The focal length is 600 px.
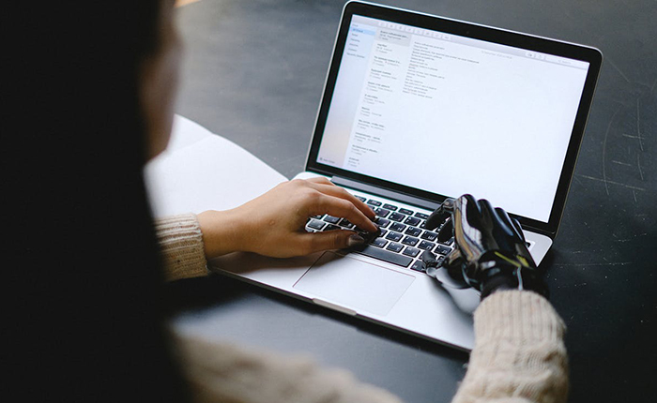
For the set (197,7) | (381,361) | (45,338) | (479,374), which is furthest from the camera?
(197,7)

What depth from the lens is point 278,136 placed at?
1134mm

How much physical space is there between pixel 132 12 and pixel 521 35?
0.74m

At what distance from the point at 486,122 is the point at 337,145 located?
0.23m

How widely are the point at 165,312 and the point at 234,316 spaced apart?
0.43 metres

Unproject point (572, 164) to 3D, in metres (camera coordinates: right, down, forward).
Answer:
(0.34, -0.05, 0.83)

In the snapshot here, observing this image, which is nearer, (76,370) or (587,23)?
(76,370)

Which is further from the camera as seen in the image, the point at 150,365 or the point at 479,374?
the point at 479,374

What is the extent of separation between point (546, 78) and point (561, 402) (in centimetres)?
49

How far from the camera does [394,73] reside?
0.92 m

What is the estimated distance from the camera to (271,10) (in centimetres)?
158

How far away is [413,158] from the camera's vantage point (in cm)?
92

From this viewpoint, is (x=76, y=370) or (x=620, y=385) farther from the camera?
(x=620, y=385)

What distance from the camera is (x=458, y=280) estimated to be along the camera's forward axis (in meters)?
0.74

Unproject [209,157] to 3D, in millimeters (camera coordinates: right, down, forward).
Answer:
(-203, -75, 1019)

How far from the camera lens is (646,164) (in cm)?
103

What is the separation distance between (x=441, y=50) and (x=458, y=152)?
0.52 ft

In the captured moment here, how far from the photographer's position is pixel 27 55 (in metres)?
0.22

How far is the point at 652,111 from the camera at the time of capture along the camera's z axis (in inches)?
45.1

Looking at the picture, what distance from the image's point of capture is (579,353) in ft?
2.25

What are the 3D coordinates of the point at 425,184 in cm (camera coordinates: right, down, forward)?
(15, -3, 92)

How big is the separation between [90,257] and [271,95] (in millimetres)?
1022

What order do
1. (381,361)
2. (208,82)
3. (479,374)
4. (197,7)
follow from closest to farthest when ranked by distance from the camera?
(479,374), (381,361), (208,82), (197,7)
